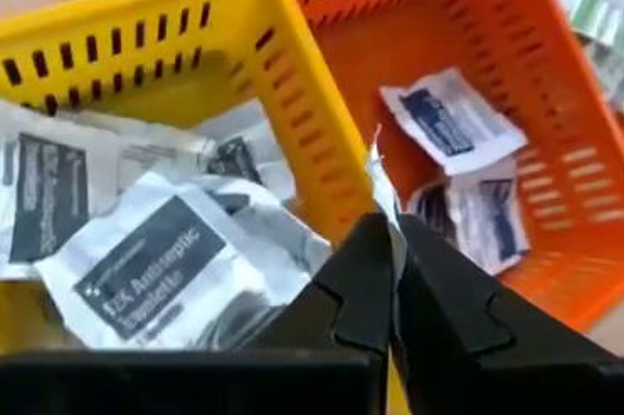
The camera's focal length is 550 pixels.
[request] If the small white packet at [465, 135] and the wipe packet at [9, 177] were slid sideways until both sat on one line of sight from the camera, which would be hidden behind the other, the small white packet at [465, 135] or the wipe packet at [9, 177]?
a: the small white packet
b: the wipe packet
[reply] a
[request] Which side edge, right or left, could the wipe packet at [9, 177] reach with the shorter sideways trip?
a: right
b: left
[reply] b
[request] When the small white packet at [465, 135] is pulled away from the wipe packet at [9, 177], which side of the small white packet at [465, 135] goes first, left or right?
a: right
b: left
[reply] a
